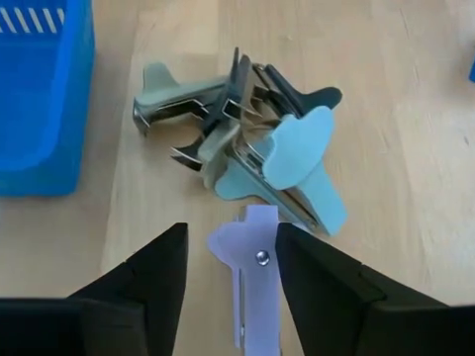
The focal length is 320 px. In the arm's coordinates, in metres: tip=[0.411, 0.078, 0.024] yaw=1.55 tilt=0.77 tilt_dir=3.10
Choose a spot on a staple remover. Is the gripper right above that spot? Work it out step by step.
Staple remover: at (250, 287)
Spot straight below the gripper: (231, 237)
Error right in the picture ≈ 0.006 m
Error up in the picture ≈ -0.017 m
Picture right, in the arm's axes = (cos(yaw), sin(yaw)) = (cos(1.55), sin(1.55)) = (0.021, 1.000)
Picture up, in the arm's axes = (-sin(yaw), cos(yaw)) = (-1.000, 0.021)
Move = error right × picture right + error up × picture up = 0.006 × (0.021, 1.000) + (-0.017) × (-1.000, 0.021) = (0.017, 0.006) m
Target = tip + move = (0.411, 0.078) + (0.017, 0.006) = (0.428, 0.084) m
Distance to move = √(0.017² + 0.006²) = 0.018 m
Lined up (within 0.02 m)? 0.018 < 0.02, so yes
